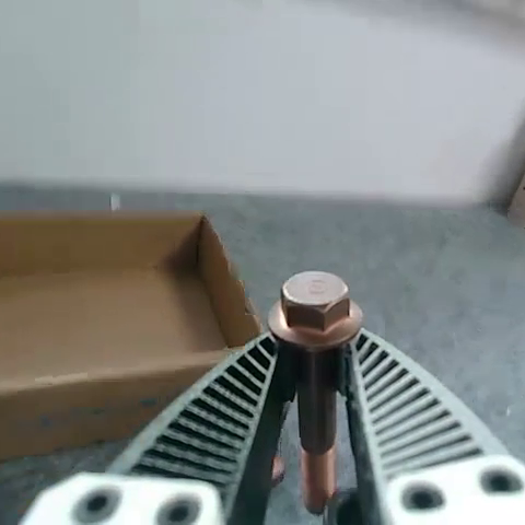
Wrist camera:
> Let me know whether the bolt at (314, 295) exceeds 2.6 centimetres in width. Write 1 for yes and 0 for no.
0
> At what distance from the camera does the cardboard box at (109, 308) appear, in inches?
Somewhere near 13.3 inches.
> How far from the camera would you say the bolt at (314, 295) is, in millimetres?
Around 112 millimetres.
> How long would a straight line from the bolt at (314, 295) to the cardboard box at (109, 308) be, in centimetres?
Around 27.1 centimetres.
